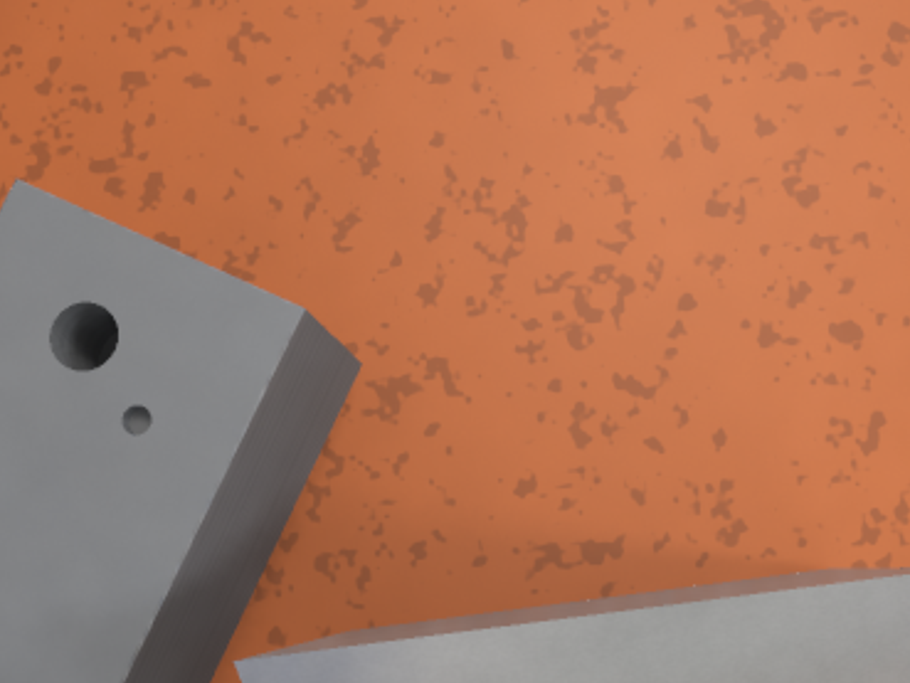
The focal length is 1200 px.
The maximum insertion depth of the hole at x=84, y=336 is 22 mm.
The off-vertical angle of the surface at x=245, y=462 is 1 deg.
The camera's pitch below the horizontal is 78 deg.
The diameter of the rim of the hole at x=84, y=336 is 12 mm.
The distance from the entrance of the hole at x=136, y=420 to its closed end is 4 mm.
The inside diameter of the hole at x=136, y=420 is 5 mm.
